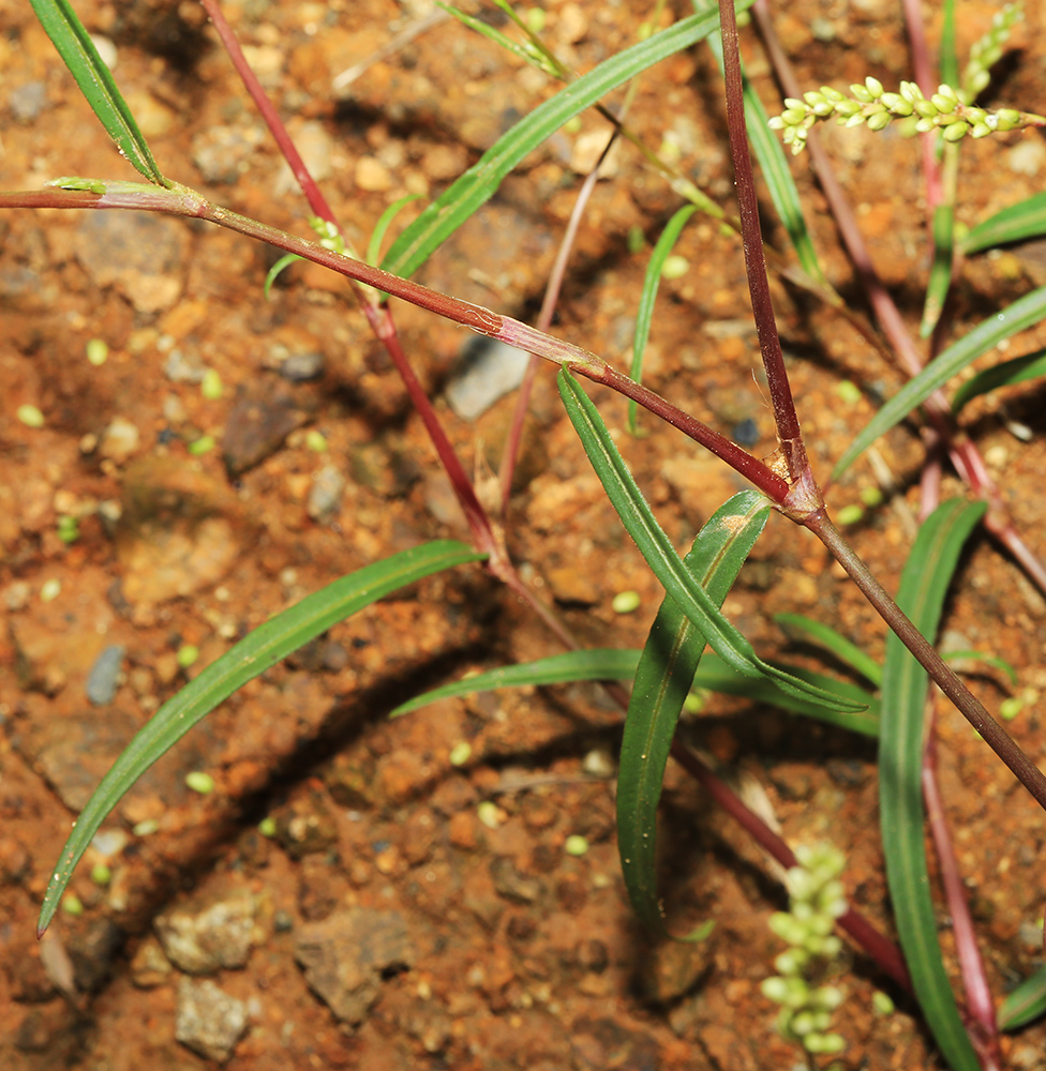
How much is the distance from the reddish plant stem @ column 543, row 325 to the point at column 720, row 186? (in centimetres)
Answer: 3.8
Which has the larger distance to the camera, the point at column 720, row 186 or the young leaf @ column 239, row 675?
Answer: point at column 720, row 186
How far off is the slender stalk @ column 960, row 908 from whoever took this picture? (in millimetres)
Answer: 147
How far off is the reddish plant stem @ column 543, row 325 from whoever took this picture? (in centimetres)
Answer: 13.8
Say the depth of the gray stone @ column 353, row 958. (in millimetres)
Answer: 154
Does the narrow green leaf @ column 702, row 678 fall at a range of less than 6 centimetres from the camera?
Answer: no
